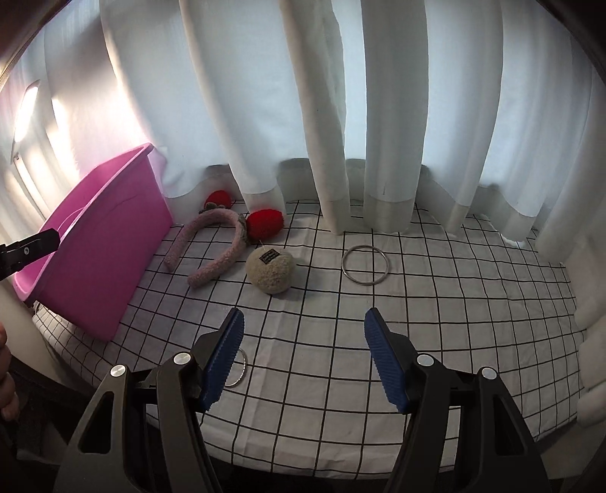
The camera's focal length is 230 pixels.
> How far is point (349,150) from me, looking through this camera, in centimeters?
36.9 centimeters.
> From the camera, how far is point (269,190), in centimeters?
36.5 centimeters.
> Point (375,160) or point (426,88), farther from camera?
Point (375,160).
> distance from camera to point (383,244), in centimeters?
36.0 centimeters.
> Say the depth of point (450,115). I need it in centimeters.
24.9 centimeters.
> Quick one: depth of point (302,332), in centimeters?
28.3 centimeters.
